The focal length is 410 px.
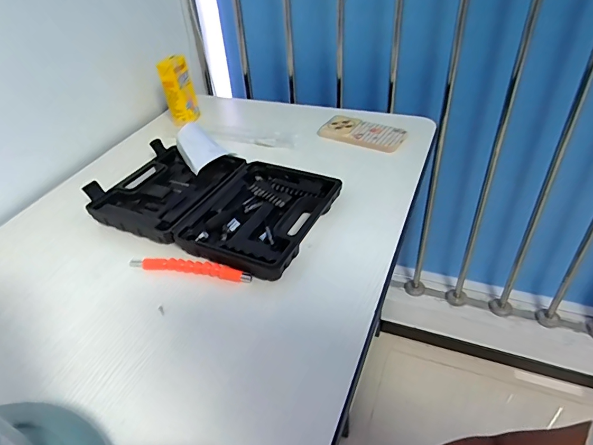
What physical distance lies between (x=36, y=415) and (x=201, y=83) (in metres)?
0.91

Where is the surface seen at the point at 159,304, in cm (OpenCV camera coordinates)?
(-16.6, 10.0, 50.2)

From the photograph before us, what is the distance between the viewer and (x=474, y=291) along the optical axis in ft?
4.27

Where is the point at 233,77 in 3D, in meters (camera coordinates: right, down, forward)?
(-0.178, -0.406, 1.160)

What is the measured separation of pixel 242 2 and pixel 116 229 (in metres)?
0.64

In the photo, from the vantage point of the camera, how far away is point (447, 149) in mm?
1145

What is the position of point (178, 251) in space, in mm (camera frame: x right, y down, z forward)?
(-164, 41, 573)

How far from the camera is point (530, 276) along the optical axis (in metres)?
1.24

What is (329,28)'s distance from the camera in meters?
0.94

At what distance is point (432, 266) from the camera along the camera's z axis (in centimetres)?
131.8

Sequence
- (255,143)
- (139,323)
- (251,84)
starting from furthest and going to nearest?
1. (251,84)
2. (255,143)
3. (139,323)

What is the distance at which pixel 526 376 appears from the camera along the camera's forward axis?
1.24 metres

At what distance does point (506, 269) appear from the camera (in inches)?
49.28

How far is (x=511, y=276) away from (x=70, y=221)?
118.7 cm

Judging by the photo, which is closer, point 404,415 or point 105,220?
point 105,220

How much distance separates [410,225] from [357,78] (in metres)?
0.45

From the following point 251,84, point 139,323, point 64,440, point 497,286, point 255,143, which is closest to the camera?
point 64,440

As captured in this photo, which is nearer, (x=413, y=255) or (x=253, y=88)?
(x=253, y=88)

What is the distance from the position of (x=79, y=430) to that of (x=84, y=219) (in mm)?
382

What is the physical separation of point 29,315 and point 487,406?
1.17m

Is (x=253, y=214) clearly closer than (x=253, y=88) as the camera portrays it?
Yes

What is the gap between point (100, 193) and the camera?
64.9 centimetres

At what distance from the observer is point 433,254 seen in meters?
1.30
